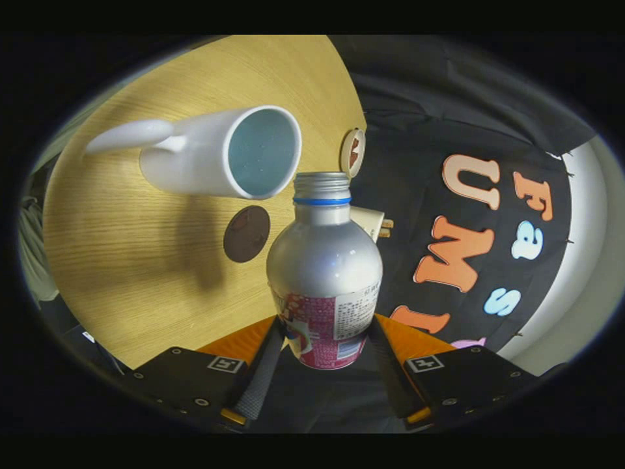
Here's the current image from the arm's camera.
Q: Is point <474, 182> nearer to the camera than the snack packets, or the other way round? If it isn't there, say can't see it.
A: can't see it
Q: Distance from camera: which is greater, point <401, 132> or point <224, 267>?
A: point <401, 132>
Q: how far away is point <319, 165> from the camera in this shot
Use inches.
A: 17.3
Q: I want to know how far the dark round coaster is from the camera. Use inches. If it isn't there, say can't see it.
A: 11.2
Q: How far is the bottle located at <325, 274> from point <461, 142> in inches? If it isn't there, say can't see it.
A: 39.7
